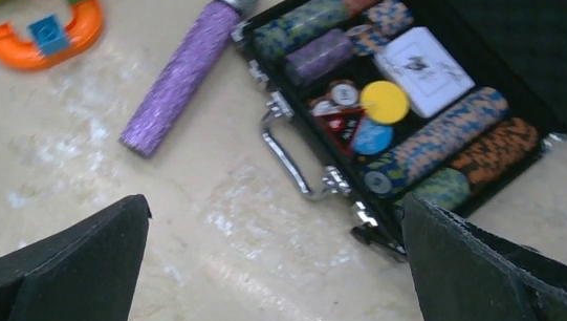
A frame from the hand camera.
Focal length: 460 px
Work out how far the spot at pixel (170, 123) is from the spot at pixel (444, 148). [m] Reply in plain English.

Estimated: 0.277 m.

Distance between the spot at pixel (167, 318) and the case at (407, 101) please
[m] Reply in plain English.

Roughly 0.328 m.

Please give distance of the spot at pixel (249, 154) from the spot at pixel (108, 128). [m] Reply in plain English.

Just about 0.152 m.

